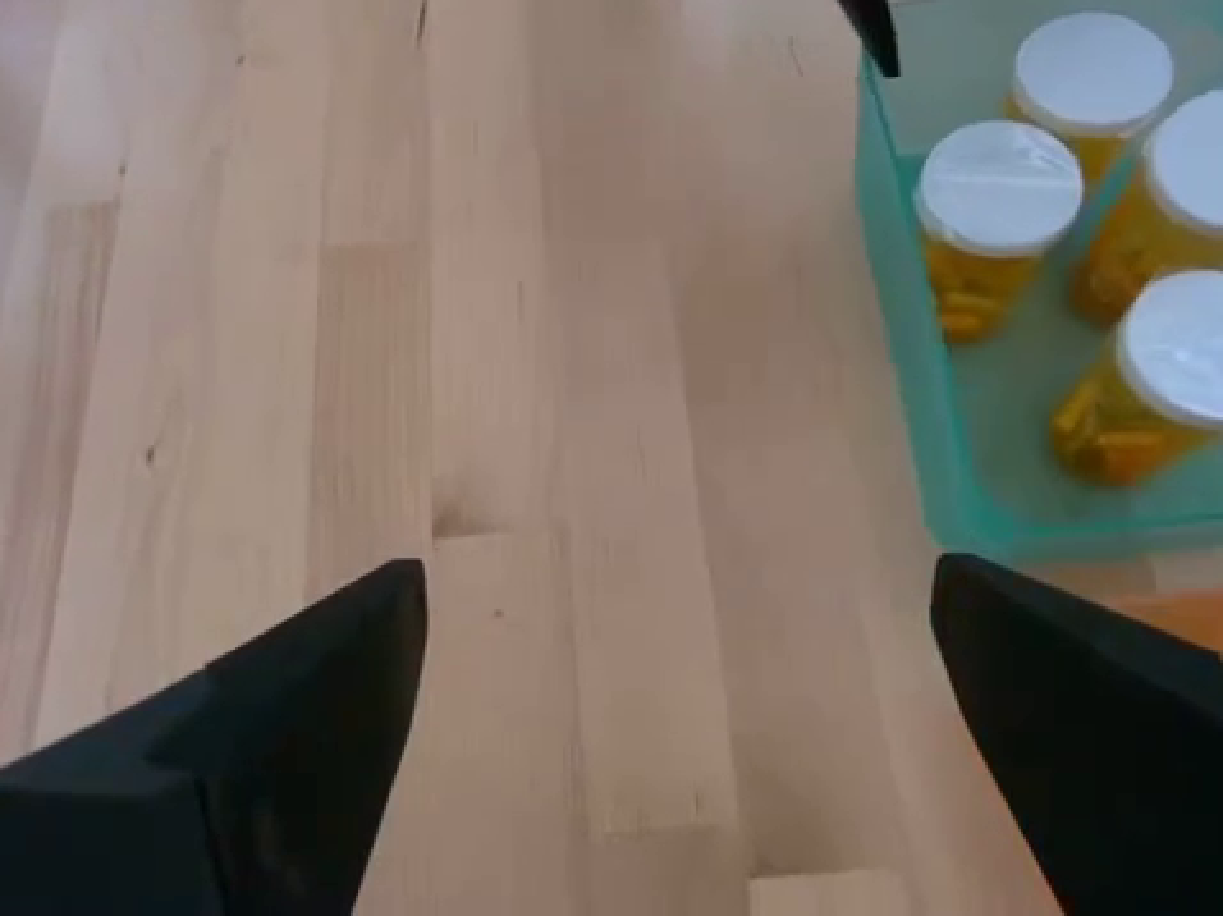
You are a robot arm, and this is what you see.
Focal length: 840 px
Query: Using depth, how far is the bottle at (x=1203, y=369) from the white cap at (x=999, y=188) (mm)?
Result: 74 millimeters.
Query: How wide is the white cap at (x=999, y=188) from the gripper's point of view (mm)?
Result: 45 millimeters.
